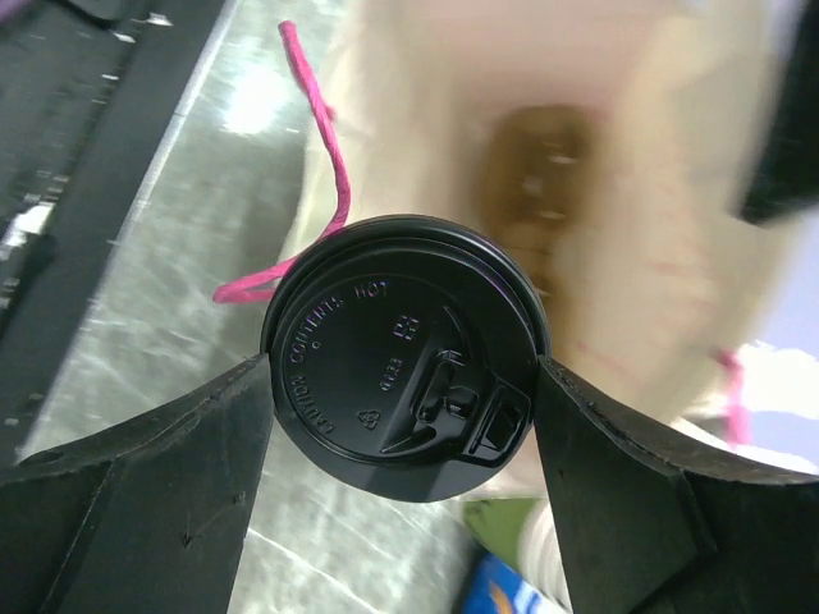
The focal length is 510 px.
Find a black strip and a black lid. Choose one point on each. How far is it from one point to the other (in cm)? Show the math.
Black strip: at (118, 156), depth ≈ 29.6 cm
Black lid: at (405, 335), depth ≈ 13.9 cm
Offset in the image plane ≈ 19.9 cm
Depth offset = 29.6 − 13.9 = 15.7 cm
Total distance = √(offset in the image plane² + depth offset²) = √(19.9² + 15.7²) = 25.3 cm
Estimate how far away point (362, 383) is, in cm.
14.2
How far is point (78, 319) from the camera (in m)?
0.290
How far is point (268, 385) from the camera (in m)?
0.140
